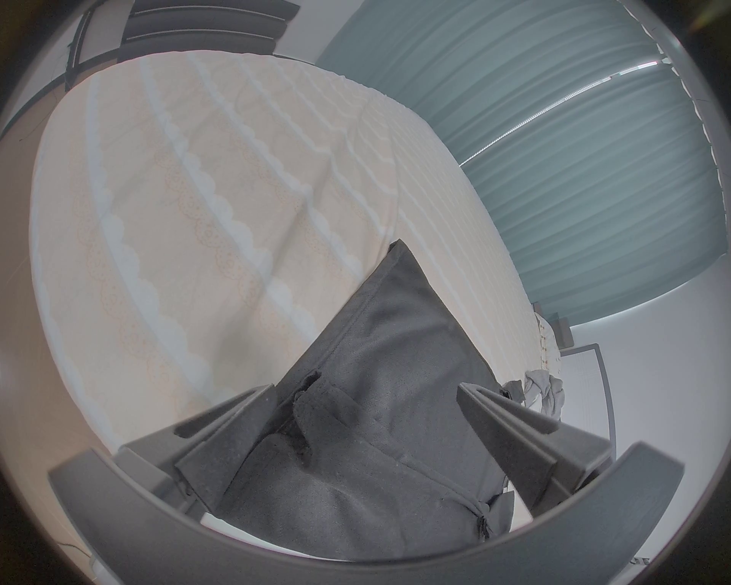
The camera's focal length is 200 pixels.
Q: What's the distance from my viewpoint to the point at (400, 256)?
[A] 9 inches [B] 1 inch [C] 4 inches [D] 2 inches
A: A
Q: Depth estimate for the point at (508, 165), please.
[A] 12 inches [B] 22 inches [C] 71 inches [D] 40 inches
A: D
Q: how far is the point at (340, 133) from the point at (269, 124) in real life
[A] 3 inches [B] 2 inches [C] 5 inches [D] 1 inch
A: C
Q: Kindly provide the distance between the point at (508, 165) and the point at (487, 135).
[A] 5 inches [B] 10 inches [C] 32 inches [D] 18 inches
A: B
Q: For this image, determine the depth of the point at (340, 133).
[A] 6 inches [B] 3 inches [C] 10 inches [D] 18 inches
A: C
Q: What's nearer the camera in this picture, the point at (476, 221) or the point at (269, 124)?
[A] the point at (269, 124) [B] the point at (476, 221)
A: A
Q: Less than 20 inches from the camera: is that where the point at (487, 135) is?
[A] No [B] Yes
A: A
